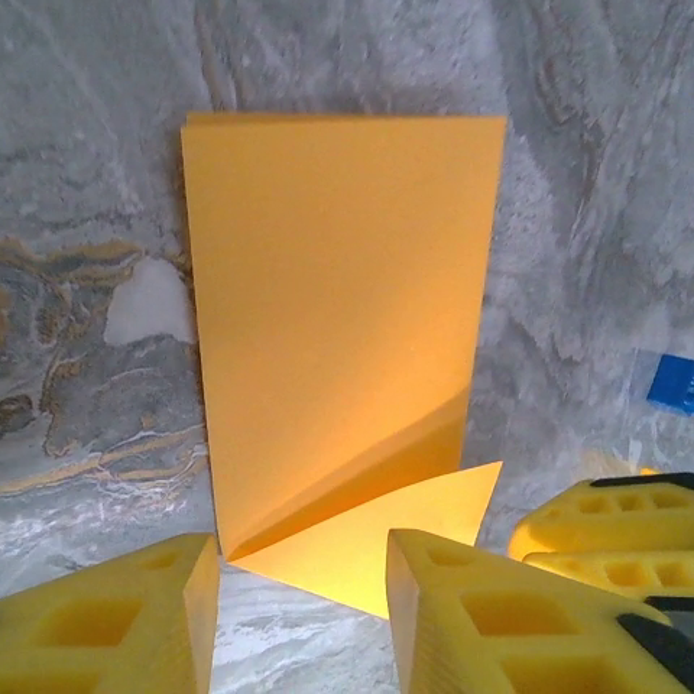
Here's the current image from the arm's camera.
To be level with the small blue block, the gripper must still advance 23.9cm.
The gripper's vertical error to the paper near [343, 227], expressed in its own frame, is 3.8cm up.
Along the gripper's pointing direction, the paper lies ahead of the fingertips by 7.0cm.
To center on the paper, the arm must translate right.
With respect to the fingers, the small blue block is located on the right.
